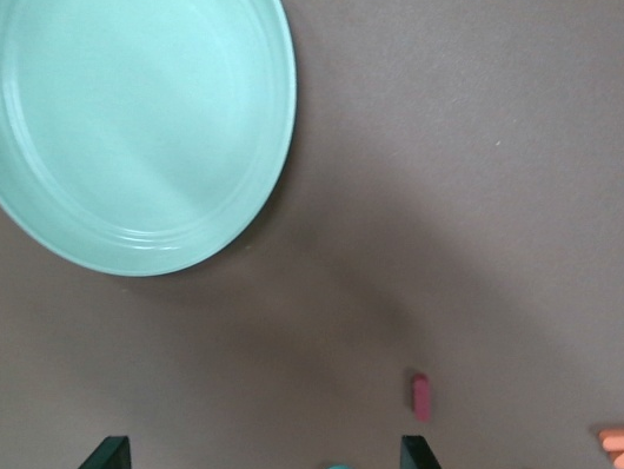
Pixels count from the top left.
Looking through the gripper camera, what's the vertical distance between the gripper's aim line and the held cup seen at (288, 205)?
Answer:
Held cup not found.
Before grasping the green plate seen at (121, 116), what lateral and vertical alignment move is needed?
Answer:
3 inches to the left / 6 inches up.
